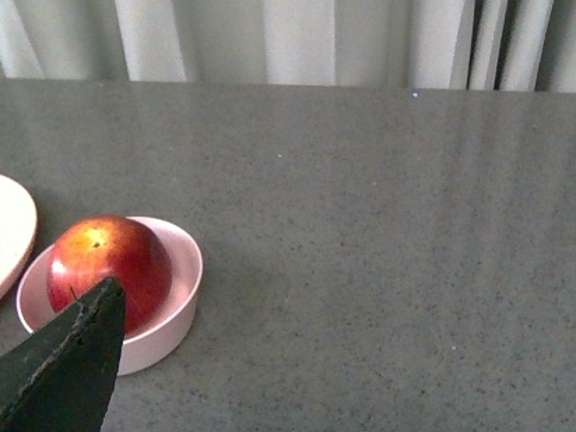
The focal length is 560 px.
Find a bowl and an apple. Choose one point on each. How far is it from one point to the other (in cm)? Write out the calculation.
Bowl: pixel (148, 346), depth ≈ 34.5 cm
Apple: pixel (108, 245), depth ≈ 34.0 cm
Gap across the image ≈ 6.8 cm
Depth gap = 34.5 - 34.0 = 0.5 cm
Distance = √(gap across the image² + depth gap²) = √(6.8² + 0.5²) = 6.8 cm
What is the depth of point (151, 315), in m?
0.363
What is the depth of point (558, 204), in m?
0.508
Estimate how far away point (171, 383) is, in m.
0.351
